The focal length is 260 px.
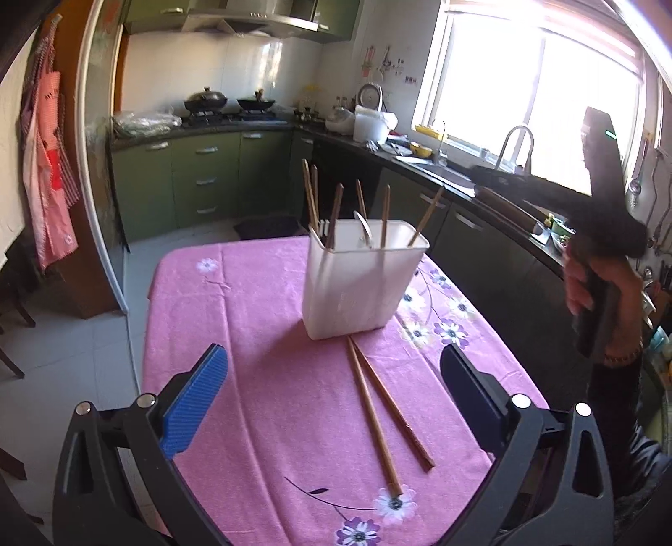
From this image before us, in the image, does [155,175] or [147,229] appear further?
[147,229]

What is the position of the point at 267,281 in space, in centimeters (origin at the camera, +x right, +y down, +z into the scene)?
(-11.4, 1.1, 44.1)

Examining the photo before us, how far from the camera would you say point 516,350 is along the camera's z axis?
822 mm

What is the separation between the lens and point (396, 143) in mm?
1377

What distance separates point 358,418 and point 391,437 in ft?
0.156

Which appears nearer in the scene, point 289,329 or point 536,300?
point 289,329

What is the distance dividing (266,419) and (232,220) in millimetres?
1849

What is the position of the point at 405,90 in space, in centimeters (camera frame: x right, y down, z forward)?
(51.4, -130.8, 143.7)

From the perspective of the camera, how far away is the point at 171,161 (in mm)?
1279

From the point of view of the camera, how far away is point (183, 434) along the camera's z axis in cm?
6.6

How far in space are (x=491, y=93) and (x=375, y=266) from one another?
166.6cm

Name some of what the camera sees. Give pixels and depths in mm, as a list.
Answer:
- white slotted plastic utensil caddy [361,281]: 305 mm
- counter [273,124]: 1542 mm

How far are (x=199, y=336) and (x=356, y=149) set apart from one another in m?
1.225

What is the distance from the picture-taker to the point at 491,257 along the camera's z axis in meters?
0.845

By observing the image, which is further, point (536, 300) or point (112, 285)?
point (112, 285)

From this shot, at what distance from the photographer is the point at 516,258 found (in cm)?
76.0

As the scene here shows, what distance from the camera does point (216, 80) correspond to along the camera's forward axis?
1453 mm

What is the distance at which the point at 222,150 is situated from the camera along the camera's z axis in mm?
1455
